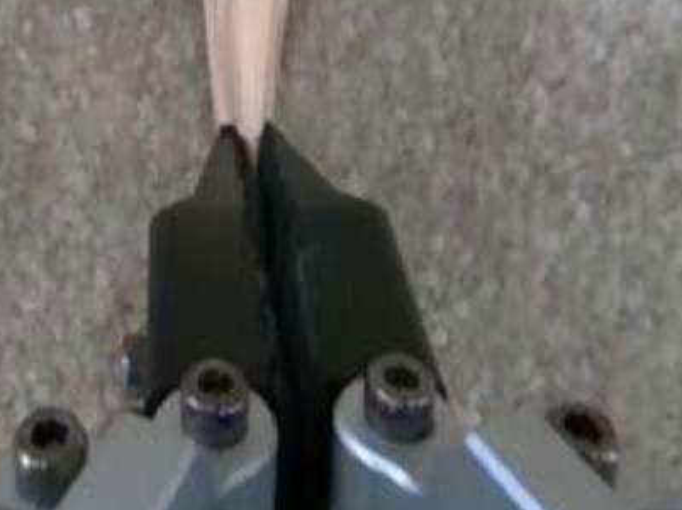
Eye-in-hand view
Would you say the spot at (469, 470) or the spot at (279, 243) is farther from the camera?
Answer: the spot at (279, 243)
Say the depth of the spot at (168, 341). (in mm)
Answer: about 99 mm
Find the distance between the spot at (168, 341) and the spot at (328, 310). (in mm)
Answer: about 20 mm
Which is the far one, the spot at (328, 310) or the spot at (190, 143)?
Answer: the spot at (190, 143)
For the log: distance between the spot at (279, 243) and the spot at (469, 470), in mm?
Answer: about 44 mm
